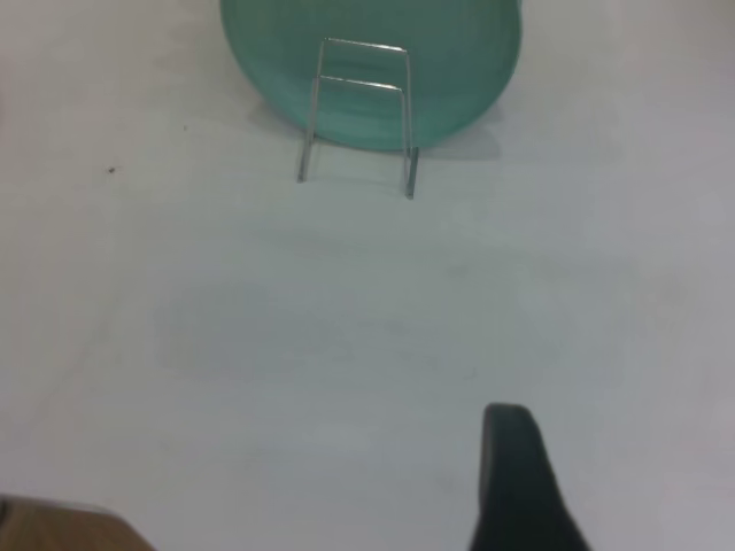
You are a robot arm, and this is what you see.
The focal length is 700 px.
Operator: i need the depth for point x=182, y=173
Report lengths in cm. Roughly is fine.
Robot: 53 cm
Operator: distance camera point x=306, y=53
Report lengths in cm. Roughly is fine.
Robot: 51 cm
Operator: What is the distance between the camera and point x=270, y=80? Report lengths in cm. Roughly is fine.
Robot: 52 cm
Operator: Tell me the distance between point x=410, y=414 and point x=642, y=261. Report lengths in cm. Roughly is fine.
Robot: 21 cm
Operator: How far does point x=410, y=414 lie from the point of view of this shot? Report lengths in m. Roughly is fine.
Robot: 0.44 m
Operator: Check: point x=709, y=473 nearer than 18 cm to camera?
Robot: no
